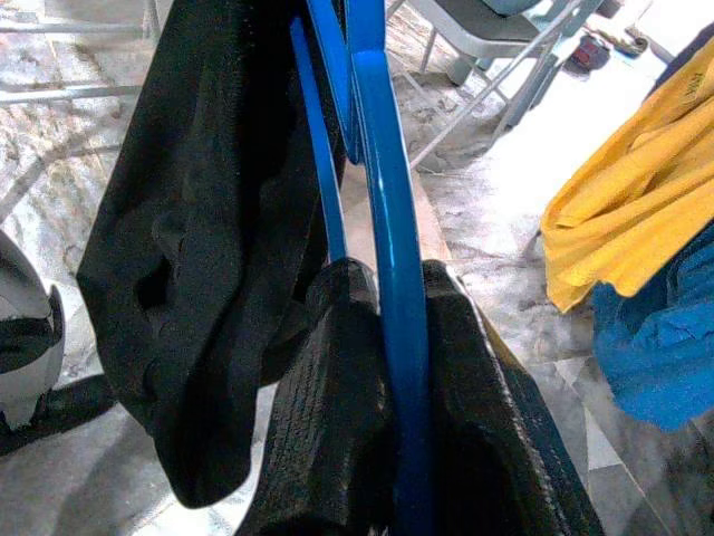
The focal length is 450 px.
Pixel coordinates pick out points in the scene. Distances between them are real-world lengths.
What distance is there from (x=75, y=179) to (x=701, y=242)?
1.183 metres

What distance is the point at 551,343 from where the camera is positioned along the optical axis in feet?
3.537

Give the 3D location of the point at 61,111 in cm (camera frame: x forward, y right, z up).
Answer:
(101.1, -67.2, 35.5)

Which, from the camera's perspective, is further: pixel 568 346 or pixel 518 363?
pixel 568 346

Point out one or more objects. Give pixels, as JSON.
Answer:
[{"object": "blue hanger", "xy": [385, 257]}]

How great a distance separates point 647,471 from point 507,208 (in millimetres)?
720

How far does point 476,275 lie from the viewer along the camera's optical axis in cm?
112.1

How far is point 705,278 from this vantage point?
2.357 feet

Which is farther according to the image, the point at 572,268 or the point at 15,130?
the point at 15,130

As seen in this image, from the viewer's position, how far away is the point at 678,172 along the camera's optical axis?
680 millimetres

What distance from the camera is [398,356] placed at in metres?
0.063

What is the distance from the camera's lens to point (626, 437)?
3.262ft

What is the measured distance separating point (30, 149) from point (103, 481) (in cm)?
69.7

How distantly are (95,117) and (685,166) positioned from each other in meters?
1.174

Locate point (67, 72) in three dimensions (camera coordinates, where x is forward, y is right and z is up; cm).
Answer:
(107.8, -70.4, 47.3)

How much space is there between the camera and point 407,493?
2.43 inches

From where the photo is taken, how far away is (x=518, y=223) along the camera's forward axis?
1.273 meters

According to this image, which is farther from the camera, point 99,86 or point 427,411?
point 99,86
